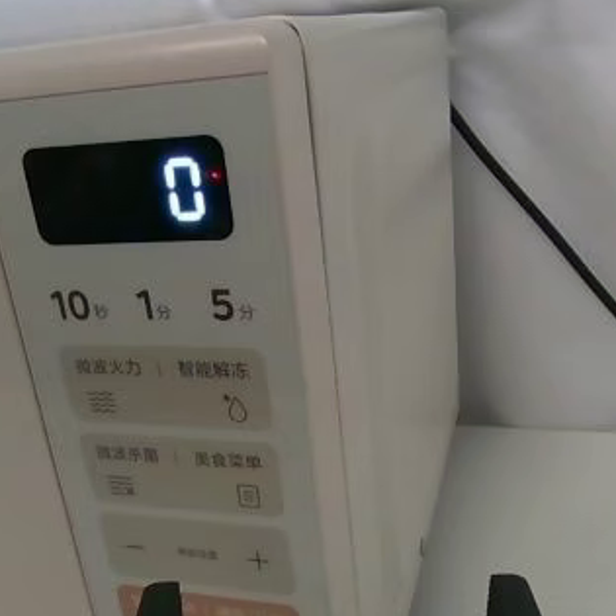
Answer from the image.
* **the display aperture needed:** 1.0 in
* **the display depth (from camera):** 7.2 in
